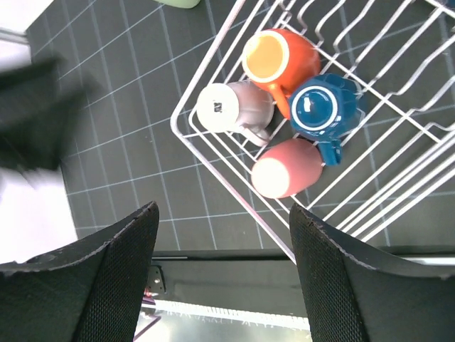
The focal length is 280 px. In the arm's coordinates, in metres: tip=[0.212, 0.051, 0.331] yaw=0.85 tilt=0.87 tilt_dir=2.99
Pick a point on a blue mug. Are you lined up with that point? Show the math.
Blue mug: pixel (325, 112)
Spot straight below the gripper: (329, 158)
Error right in the image ≈ 0.005 m
Error up in the image ≈ 0.055 m
Image right, in the arm's axes = (cos(yaw), sin(yaw)) = (cos(0.85), sin(0.85)) = (0.660, 0.751)
Image up, in the arm's axes = (-sin(yaw), cos(yaw)) = (-0.751, 0.660)
Move = error right × image right + error up × image up = 0.005 × (0.660, 0.751) + 0.055 × (-0.751, 0.660) = (-0.038, 0.040) m
New position = tip + move = (0.212, 0.051) + (-0.038, 0.040) = (0.174, 0.091) m
Distance to move = √((-0.038)² + 0.040²) = 0.055 m
Lined up (within 0.02 m)? 0.055 ≥ 0.02, so no
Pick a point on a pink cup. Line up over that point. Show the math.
Pink cup: pixel (289, 167)
Spot straight below the gripper: (329, 158)
Error right in the image ≈ -0.037 m
Error up in the image ≈ -0.010 m
Image right, in the arm's axes = (cos(yaw), sin(yaw)) = (cos(0.85), sin(0.85)) = (0.660, 0.751)
Image up, in the arm's axes = (-sin(yaw), cos(yaw)) = (-0.751, 0.660)
Move = error right × image right + error up × image up = -0.037 × (0.660, 0.751) + (-0.010) × (-0.751, 0.660) = (-0.017, -0.034) m
New position = tip + move = (0.212, 0.051) + (-0.017, -0.034) = (0.195, 0.017) m
Distance to move = √((-0.017)² + (-0.034)²) = 0.038 m
Already lined up (within 0.02 m)? 0.038 ≥ 0.02, so no
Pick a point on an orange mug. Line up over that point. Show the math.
Orange mug: pixel (280, 60)
Spot straight below the gripper: (329, 158)
Error right in the image ≈ -0.051 m
Error up in the image ≈ 0.114 m
Image right, in the arm's axes = (cos(yaw), sin(yaw)) = (cos(0.85), sin(0.85)) = (0.660, 0.751)
Image up, in the arm's axes = (-sin(yaw), cos(yaw)) = (-0.751, 0.660)
Move = error right × image right + error up × image up = -0.051 × (0.660, 0.751) + 0.114 × (-0.751, 0.660) = (-0.119, 0.037) m
New position = tip + move = (0.212, 0.051) + (-0.119, 0.037) = (0.093, 0.088) m
Distance to move = √((-0.119)² + 0.037²) = 0.125 m
Already lined up (within 0.02 m)? 0.125 ≥ 0.02, so no
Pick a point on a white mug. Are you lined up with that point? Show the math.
White mug: pixel (237, 107)
Spot straight below the gripper: (329, 158)
Error right in the image ≈ -0.111 m
Error up in the image ≈ 0.063 m
Image right, in the arm's axes = (cos(yaw), sin(yaw)) = (cos(0.85), sin(0.85)) = (0.660, 0.751)
Image up, in the arm's axes = (-sin(yaw), cos(yaw)) = (-0.751, 0.660)
Move = error right × image right + error up × image up = -0.111 × (0.660, 0.751) + 0.063 × (-0.751, 0.660) = (-0.121, -0.042) m
New position = tip + move = (0.212, 0.051) + (-0.121, -0.042) = (0.091, 0.009) m
Distance to move = √((-0.121)² + (-0.042)²) = 0.128 m
Lined up (within 0.02 m)? 0.128 ≥ 0.02, so no
